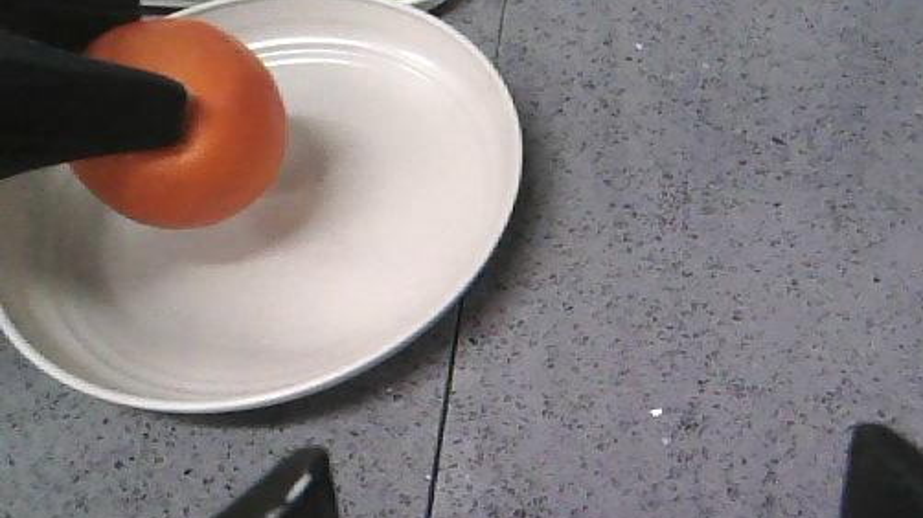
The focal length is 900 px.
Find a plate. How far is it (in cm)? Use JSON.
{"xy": [247, 313], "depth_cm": 32.8}
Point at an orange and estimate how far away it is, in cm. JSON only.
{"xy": [190, 184], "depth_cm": 28.8}
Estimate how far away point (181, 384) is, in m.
0.303
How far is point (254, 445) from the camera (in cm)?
30.0
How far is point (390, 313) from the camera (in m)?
0.320
